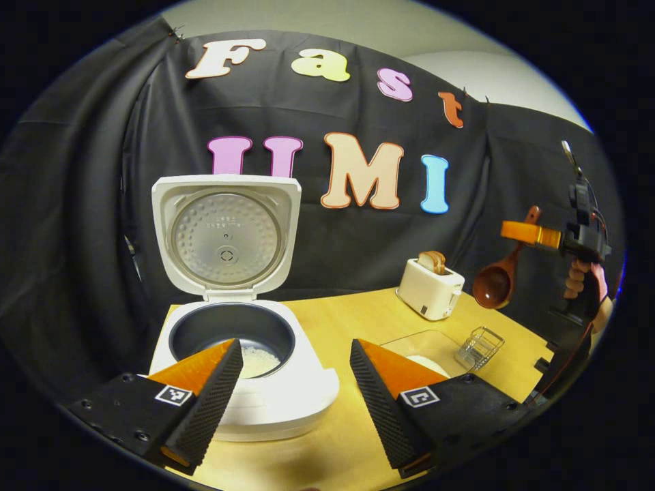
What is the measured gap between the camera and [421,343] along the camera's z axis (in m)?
0.443

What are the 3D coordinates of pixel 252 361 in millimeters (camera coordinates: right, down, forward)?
(-134, 248, 338)

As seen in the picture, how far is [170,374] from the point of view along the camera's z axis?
0.070 meters

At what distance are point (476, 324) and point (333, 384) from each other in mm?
668

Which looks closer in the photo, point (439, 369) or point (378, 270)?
point (439, 369)

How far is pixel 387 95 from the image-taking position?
2.113ft

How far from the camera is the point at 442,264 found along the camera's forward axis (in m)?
0.629

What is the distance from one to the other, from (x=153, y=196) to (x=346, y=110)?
681mm

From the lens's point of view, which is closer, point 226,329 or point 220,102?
point 226,329

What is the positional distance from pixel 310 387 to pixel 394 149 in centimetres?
82.1

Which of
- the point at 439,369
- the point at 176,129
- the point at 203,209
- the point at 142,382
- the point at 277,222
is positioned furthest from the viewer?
the point at 176,129

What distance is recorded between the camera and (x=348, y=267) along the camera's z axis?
823mm

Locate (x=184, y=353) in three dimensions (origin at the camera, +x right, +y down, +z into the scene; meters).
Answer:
(-0.218, 0.195, 0.247)

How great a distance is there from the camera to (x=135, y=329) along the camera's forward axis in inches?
17.60

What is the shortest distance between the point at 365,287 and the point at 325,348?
0.441 meters

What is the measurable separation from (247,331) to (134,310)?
46.4 cm

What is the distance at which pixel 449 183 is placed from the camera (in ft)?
2.587

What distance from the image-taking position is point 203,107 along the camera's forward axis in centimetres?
48.2

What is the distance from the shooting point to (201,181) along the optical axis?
0.249m

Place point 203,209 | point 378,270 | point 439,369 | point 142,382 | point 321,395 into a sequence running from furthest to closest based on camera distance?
point 378,270 > point 439,369 > point 203,209 > point 321,395 > point 142,382

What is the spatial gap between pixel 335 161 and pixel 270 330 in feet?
1.928

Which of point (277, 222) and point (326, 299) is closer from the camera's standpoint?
point (277, 222)

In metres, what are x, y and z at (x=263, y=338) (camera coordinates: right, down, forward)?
(-0.121, 0.209, 0.379)
